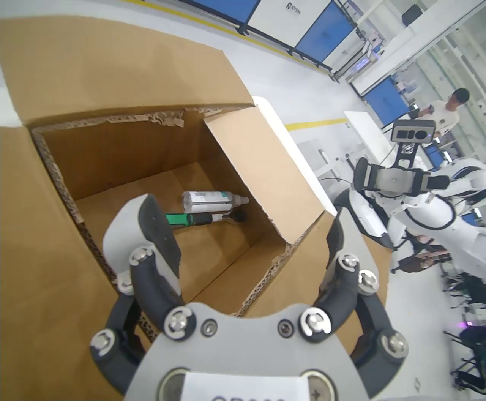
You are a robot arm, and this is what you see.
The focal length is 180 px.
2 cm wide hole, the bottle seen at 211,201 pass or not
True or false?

False.

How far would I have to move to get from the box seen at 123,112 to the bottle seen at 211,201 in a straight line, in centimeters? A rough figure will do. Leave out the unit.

19

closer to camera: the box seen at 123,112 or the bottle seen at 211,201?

box

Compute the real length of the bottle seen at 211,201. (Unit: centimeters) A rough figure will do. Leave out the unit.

13

